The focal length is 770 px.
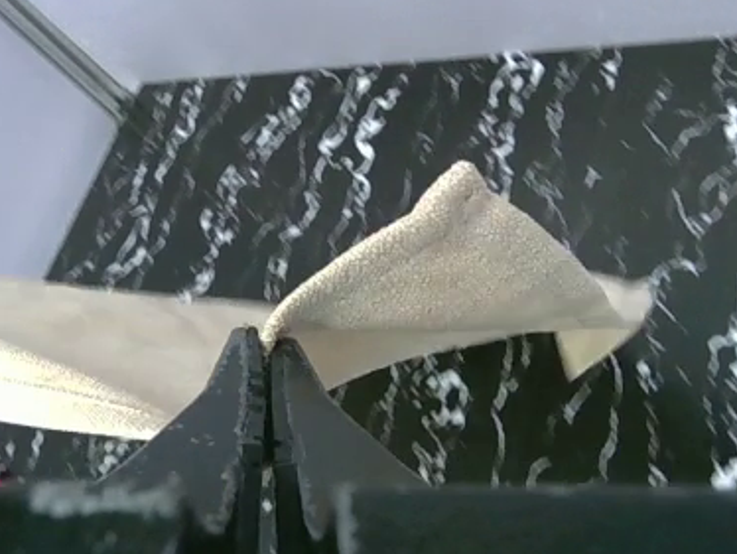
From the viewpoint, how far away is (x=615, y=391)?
539 millimetres

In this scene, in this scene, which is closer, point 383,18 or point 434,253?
point 434,253

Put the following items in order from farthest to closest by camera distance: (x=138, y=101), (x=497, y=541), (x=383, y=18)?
(x=138, y=101)
(x=383, y=18)
(x=497, y=541)

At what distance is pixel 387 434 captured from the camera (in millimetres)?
596

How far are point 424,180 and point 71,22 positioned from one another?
0.49m

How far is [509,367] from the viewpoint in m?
0.58

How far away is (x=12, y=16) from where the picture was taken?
848mm

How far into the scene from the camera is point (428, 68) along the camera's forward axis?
755 millimetres

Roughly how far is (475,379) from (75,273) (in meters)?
0.50

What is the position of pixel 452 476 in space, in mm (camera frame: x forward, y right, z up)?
(561, 58, -140)

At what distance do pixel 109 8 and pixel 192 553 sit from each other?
2.936 feet

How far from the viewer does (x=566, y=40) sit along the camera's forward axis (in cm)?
68.6

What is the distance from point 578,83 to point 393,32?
0.598 ft

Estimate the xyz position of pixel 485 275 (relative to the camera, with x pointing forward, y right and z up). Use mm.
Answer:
(166, 24, 1)

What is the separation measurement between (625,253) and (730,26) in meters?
0.20

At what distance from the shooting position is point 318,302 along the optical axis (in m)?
0.15

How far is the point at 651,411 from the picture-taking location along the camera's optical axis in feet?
1.72

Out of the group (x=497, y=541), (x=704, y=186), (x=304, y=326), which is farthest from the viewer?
(x=704, y=186)

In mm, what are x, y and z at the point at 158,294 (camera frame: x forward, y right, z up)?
(776, -216, -18)

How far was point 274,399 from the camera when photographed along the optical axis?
0.358ft

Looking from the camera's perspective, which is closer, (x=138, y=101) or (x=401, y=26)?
(x=401, y=26)

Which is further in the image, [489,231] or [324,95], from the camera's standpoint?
[324,95]

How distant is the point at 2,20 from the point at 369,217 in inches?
20.35
